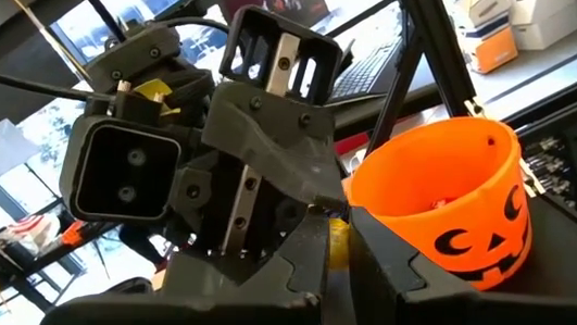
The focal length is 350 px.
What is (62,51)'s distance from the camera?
3.055m

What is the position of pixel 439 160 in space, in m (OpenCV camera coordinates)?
(0.185, -0.003, 0.429)

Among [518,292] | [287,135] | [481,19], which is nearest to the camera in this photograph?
[287,135]

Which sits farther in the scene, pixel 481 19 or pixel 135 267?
pixel 135 267

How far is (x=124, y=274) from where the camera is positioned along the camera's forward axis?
316.8 centimetres

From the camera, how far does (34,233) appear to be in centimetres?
215.8

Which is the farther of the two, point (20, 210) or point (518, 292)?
point (20, 210)

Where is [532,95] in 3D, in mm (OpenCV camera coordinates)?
(1575, -434, 2240)

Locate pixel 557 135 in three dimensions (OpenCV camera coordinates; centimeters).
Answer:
(39.5, -4.0, 50.8)

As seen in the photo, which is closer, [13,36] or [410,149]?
[410,149]

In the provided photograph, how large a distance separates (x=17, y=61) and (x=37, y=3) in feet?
1.759

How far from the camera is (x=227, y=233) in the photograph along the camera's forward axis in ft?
0.569

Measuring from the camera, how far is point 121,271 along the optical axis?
326.8cm

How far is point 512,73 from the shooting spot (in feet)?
8.664

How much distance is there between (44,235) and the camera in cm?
218.3

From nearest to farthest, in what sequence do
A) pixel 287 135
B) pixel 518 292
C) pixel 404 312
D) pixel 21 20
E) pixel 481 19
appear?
1. pixel 404 312
2. pixel 287 135
3. pixel 518 292
4. pixel 481 19
5. pixel 21 20

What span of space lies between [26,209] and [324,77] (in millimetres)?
4308

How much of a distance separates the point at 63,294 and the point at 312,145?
408.9 centimetres

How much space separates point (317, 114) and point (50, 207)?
4180mm

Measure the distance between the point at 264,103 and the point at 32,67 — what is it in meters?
3.784

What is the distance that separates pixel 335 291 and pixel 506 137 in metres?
0.280

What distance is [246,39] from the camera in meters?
0.179

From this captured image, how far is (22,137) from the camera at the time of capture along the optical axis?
10.276 ft
